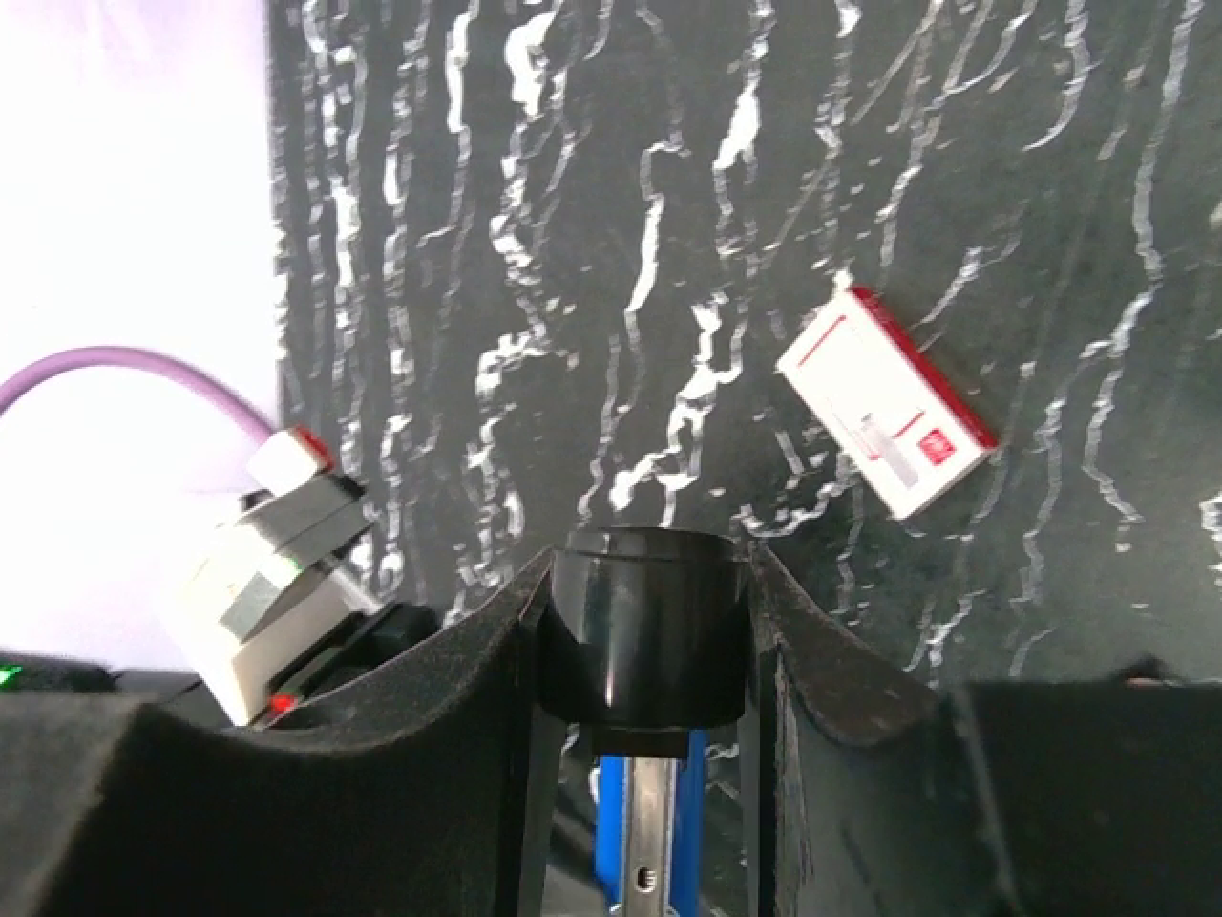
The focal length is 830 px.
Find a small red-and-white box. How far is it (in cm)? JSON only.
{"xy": [884, 402], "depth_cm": 26.5}
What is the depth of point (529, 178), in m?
0.38
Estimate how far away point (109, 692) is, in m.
0.28
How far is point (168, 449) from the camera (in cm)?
60.3
